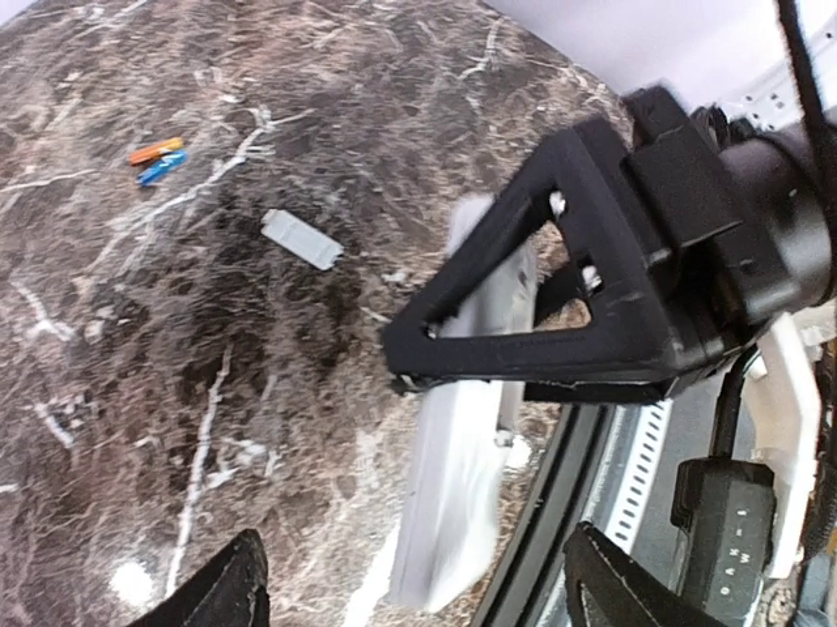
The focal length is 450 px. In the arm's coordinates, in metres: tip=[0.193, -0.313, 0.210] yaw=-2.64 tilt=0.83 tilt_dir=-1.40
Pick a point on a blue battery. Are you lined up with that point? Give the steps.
Blue battery: pixel (175, 157)
Going straight down, the gripper lands at: (314, 500)
Offset right in the image ≈ -0.127 m
Offset up in the image ≈ 0.239 m
Image right, in the arm's axes = (cos(yaw), sin(yaw)) = (cos(-2.64), sin(-2.64)) = (-0.877, -0.481)
Image up, in the arm's axes = (-sin(yaw), cos(yaw)) = (0.481, -0.877)
Move = offset right × image right + offset up × image up = -0.127 × (-0.877, -0.481) + 0.239 × (0.481, -0.877) = (0.226, -0.149) m
Target = tip + move = (0.193, -0.313) + (0.226, -0.149) = (0.419, -0.462) m
Distance to move = √(0.226² + (-0.149)²) = 0.271 m
Lined up (within 0.02 m)? 0.271 ≥ 0.02, so no
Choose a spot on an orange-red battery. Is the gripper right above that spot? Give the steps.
Orange-red battery: pixel (149, 153)
Going straight down, the gripper lands at: (314, 500)
Offset right in the image ≈ -0.149 m
Offset up in the image ≈ 0.240 m
Image right, in the arm's axes = (cos(yaw), sin(yaw)) = (cos(-2.64), sin(-2.64)) = (-0.877, -0.481)
Image up, in the arm's axes = (-sin(yaw), cos(yaw)) = (0.481, -0.877)
Move = offset right × image right + offset up × image up = -0.149 × (-0.877, -0.481) + 0.240 × (0.481, -0.877) = (0.246, -0.139) m
Target = tip + move = (0.193, -0.313) + (0.246, -0.139) = (0.439, -0.452) m
Distance to move = √(0.246² + (-0.139)²) = 0.283 m
Lined up (within 0.02 m)? 0.283 ≥ 0.02, so no
